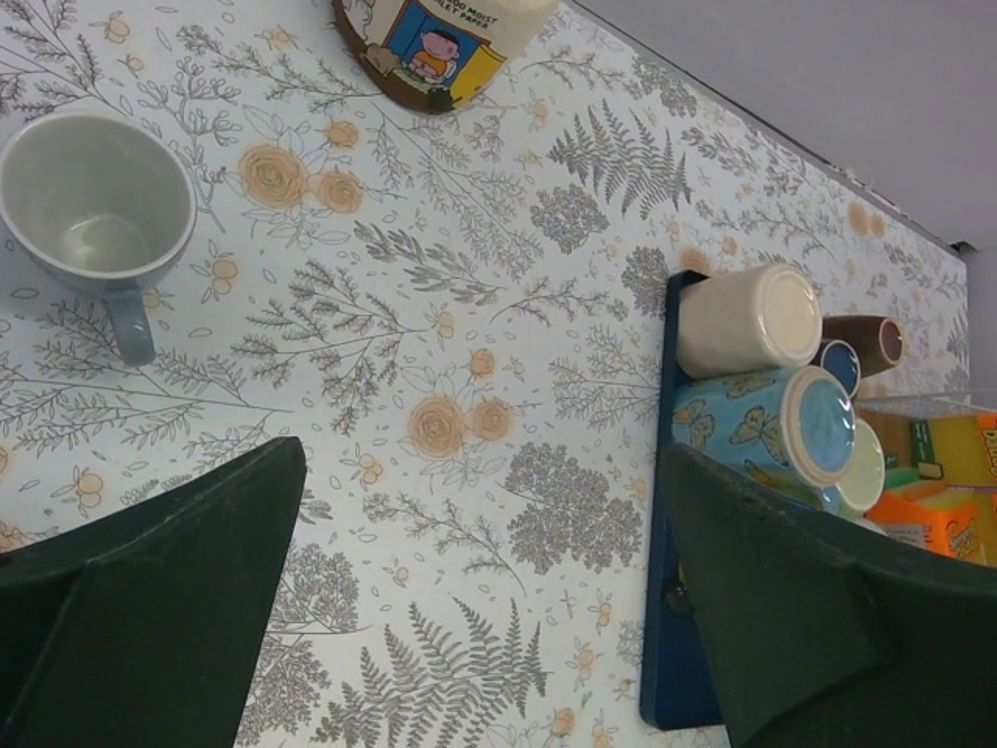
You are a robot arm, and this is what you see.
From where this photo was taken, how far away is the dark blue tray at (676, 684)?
I'd estimate 46.7 centimeters.
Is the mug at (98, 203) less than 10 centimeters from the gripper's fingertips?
No.
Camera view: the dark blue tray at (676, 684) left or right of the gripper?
Right, judging by the image.
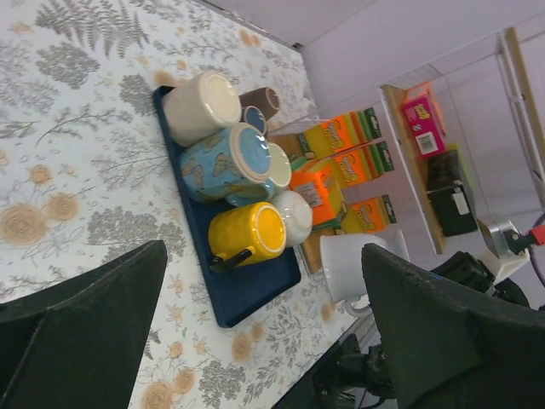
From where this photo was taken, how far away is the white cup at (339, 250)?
I'd estimate 39.0 centimeters.
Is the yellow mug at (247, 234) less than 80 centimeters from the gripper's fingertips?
Yes.
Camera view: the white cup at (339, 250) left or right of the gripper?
Right, judging by the image.
